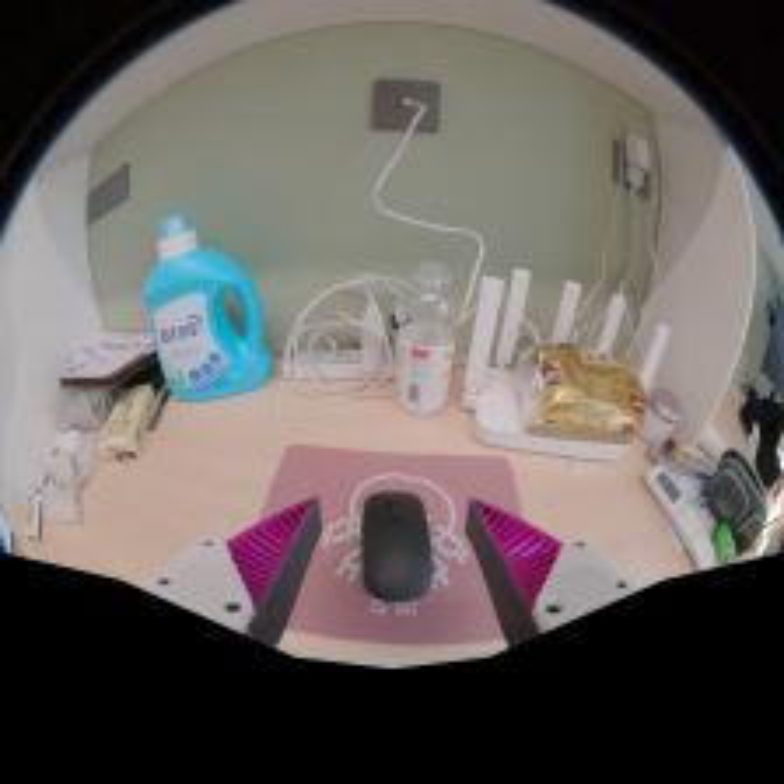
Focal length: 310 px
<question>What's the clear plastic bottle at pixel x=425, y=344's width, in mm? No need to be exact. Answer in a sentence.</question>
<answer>The true width of the clear plastic bottle at pixel x=425, y=344 is 63 mm.</answer>
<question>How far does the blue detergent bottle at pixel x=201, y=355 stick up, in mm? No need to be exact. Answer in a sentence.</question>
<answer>As it sits, the blue detergent bottle at pixel x=201, y=355 is 257 mm tall.</answer>
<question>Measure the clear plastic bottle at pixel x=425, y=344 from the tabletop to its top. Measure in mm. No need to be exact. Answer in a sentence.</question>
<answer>As it sits, the clear plastic bottle at pixel x=425, y=344 is 179 mm tall.</answer>
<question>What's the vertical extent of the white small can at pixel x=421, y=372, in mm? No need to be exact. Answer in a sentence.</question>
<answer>As it sits, the white small can at pixel x=421, y=372 is 96 mm tall.</answer>
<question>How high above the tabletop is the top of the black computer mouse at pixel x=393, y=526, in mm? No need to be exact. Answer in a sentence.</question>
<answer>Measured up from the tabletop, the highest point of the black computer mouse at pixel x=393, y=526 is at 40 mm.</answer>
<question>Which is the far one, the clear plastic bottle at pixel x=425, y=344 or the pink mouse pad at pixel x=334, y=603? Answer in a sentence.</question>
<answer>When the clear plastic bottle at pixel x=425, y=344 and the pink mouse pad at pixel x=334, y=603 are compared by camera distance, the farther is the clear plastic bottle.</answer>
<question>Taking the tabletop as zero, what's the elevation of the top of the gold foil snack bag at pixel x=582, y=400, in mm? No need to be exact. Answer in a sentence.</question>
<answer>The top of the gold foil snack bag at pixel x=582, y=400 is 117 mm above the tabletop.</answer>
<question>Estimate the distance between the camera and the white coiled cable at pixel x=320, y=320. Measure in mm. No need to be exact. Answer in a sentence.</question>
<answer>The distance from the camera to the white coiled cable at pixel x=320, y=320 is 469 mm.</answer>
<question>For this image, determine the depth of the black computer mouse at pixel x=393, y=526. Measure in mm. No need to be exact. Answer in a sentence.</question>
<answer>The black computer mouse at pixel x=393, y=526 sits 235 mm from the camera.</answer>
